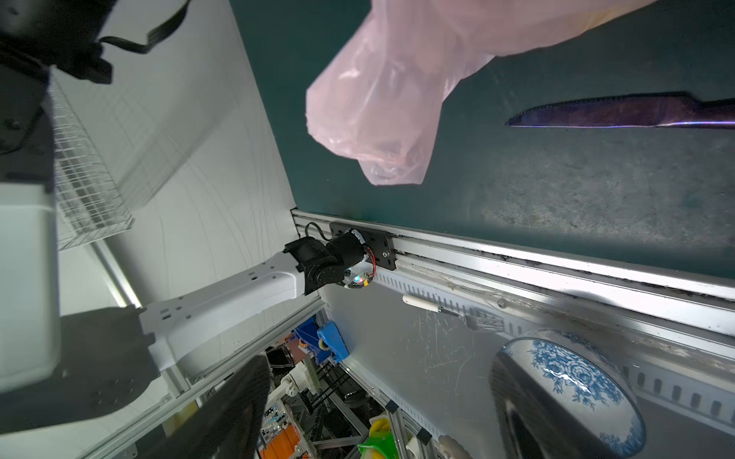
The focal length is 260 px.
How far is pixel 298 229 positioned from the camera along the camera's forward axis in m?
0.72

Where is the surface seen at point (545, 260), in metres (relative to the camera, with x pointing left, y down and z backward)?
(-0.181, 0.040, -0.278)

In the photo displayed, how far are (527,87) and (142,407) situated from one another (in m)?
0.84

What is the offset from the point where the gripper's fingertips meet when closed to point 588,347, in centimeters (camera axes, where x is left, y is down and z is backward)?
(-19.6, 5.9, -14.2)

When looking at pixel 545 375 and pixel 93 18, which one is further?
pixel 545 375

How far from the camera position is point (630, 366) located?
253 mm

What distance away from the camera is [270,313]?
0.70 meters

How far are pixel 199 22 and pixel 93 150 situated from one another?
1.037 feet

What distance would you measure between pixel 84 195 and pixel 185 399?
42.7 cm

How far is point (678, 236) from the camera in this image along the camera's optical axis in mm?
198

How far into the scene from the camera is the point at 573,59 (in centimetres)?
20.6

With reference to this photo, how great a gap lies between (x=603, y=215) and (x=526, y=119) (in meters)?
0.10

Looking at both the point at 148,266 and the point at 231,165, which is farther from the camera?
the point at 231,165

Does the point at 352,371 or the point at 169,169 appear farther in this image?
the point at 352,371

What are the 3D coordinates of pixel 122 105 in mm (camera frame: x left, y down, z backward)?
(473, -200, -474)

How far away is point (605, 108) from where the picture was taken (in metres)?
0.20

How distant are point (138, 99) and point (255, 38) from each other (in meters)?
0.26

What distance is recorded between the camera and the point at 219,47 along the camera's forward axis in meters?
0.57

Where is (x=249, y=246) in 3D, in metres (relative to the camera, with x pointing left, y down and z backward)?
(0.321, 0.059, -0.646)

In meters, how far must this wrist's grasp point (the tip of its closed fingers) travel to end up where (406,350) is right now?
0.53

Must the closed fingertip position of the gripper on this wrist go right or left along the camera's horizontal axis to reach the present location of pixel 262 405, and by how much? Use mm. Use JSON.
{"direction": "left", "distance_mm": 39}

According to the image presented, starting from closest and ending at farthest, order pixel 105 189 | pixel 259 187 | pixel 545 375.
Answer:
pixel 545 375, pixel 105 189, pixel 259 187

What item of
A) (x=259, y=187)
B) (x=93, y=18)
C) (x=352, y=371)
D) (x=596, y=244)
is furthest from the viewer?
(x=352, y=371)

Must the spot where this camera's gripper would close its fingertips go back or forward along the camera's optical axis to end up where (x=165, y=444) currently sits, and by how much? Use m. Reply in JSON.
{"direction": "back", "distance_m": 0.037}

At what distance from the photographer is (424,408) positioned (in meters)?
0.62

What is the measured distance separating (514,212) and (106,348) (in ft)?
1.46

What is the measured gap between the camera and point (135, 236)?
1.639 feet
